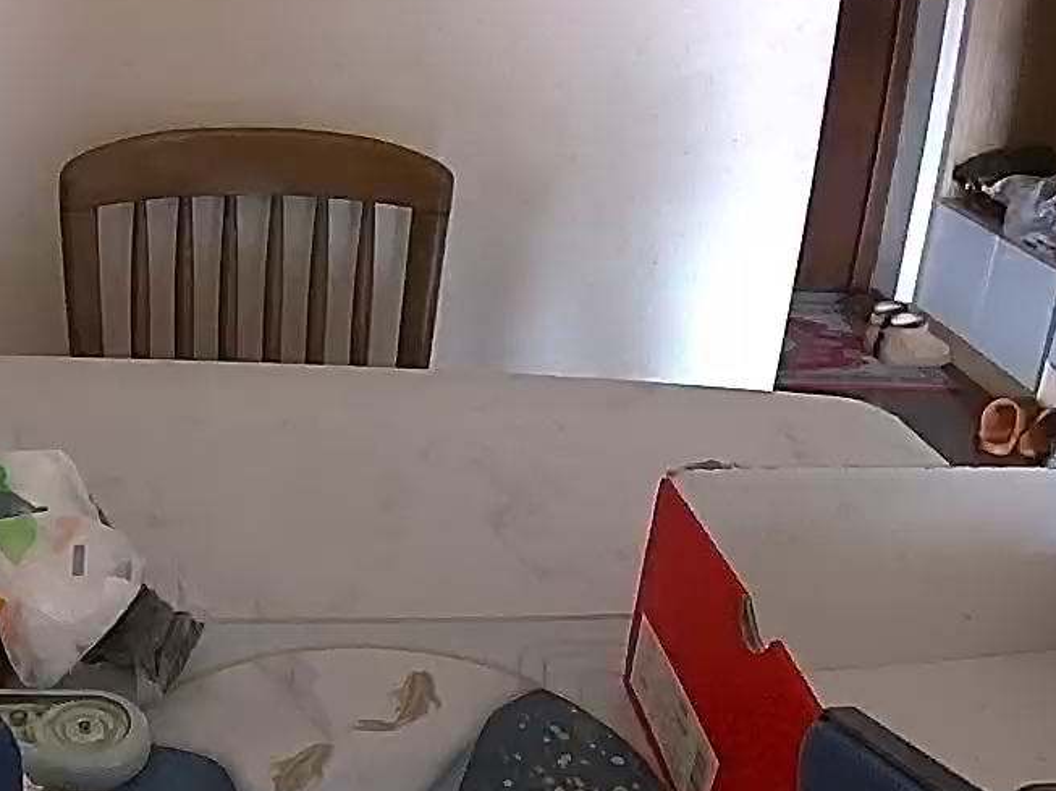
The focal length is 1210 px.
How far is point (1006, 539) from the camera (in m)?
0.540
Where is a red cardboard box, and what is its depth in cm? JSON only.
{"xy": [723, 748], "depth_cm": 42.7}
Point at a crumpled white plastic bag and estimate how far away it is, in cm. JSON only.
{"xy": [41, 562], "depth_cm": 48.7}
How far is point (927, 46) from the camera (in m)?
3.000
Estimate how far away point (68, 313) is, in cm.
136.0
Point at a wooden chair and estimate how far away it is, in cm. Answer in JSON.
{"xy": [256, 246], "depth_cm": 142.1}
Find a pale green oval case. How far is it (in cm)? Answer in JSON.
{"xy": [86, 740], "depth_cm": 45.7}
